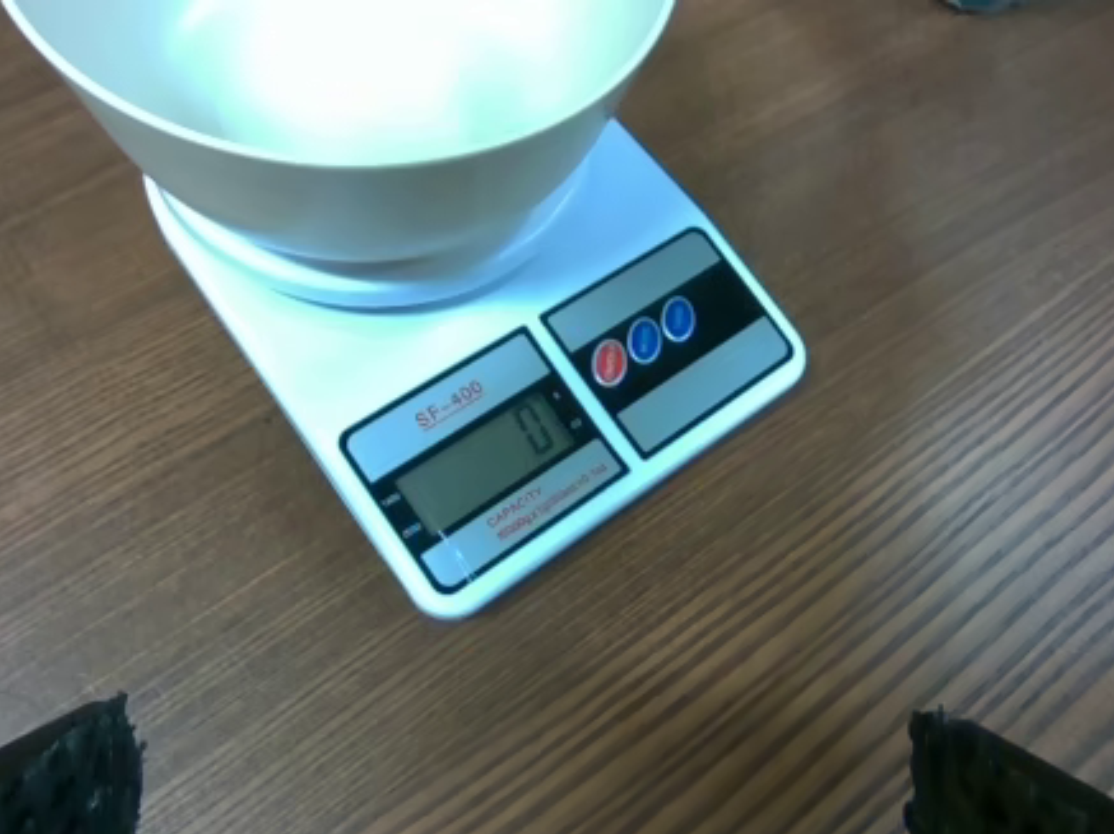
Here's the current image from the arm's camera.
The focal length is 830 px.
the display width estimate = 2 cm
